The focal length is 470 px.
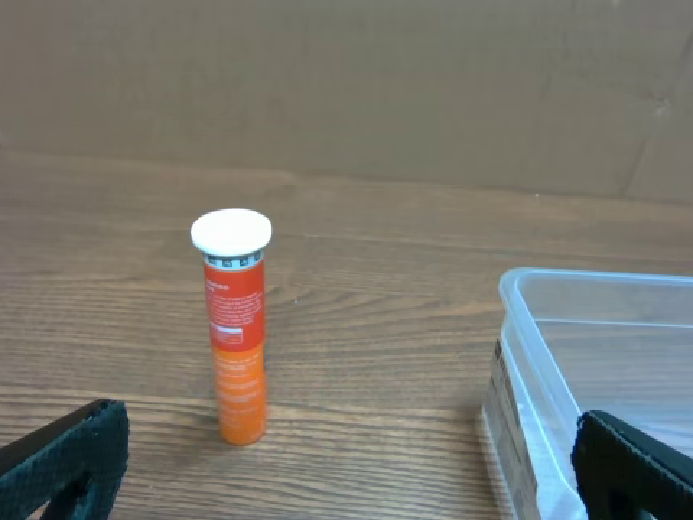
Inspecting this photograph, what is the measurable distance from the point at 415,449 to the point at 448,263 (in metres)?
0.212

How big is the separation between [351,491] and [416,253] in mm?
255

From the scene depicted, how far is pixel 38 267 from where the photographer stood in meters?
0.387

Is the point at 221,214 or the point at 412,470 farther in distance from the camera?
the point at 412,470

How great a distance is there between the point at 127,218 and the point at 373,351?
0.292 metres

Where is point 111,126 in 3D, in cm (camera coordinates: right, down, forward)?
(-28.7, -16.3, 57.3)

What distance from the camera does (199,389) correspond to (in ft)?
0.970

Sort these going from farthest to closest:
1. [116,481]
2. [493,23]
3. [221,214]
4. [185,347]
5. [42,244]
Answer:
[493,23] → [42,244] → [185,347] → [221,214] → [116,481]

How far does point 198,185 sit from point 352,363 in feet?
1.064

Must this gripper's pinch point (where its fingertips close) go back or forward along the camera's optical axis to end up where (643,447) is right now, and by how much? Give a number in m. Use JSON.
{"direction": "back", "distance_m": 0.020}

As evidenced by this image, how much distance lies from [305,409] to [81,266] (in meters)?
0.240

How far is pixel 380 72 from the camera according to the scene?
20.99 inches

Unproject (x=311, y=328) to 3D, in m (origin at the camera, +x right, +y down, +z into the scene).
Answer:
(-0.026, 0.051, 0.351)

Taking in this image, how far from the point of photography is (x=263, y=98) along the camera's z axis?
1.806 feet

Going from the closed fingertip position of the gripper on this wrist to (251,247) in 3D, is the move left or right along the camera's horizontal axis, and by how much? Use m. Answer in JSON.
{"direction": "left", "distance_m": 0.039}

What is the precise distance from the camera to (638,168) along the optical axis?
594 mm

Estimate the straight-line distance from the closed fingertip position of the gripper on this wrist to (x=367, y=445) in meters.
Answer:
0.190

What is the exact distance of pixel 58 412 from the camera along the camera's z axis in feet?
0.892

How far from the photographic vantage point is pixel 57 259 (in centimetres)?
40.1

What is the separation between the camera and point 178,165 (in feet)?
1.941

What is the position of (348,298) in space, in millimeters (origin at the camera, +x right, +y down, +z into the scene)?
(2, 31, 386)

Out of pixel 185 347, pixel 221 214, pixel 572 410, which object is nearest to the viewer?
pixel 572 410

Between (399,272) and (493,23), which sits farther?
(493,23)

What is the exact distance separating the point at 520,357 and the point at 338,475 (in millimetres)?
117

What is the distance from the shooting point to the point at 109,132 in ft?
1.895

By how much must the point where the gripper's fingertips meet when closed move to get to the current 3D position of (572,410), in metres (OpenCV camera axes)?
(0.086, 0.024, 0.082)
